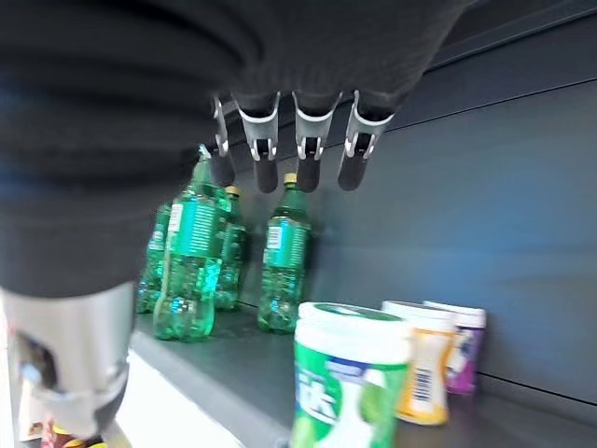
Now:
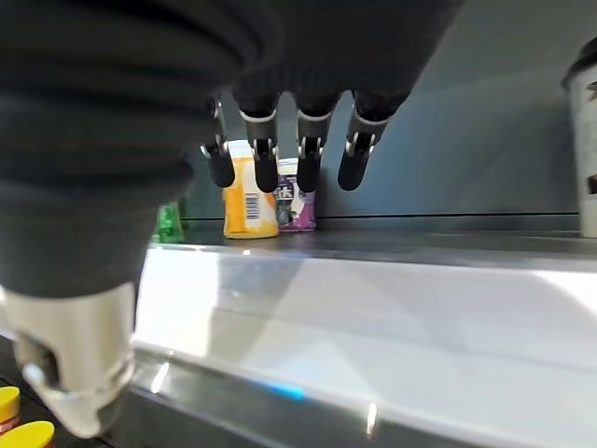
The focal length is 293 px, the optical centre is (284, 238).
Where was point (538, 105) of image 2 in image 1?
out of view
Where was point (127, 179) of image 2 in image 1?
on the gripper
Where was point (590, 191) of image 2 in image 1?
out of view
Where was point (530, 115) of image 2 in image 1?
out of view
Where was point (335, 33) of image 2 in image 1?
on the gripper
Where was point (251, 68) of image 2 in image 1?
on the gripper
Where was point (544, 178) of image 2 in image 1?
out of view
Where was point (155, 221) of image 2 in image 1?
on the gripper
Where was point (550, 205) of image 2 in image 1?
out of view
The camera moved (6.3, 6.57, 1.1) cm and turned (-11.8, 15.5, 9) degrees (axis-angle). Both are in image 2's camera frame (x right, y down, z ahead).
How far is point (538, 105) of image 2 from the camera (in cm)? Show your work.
In image 1: out of view, so can't triangulate
Depth by eye ~ 28.6 cm
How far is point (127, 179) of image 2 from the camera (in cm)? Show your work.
In image 1: it moves with the camera, so can't triangulate
Depth by eye ~ 5.2 cm
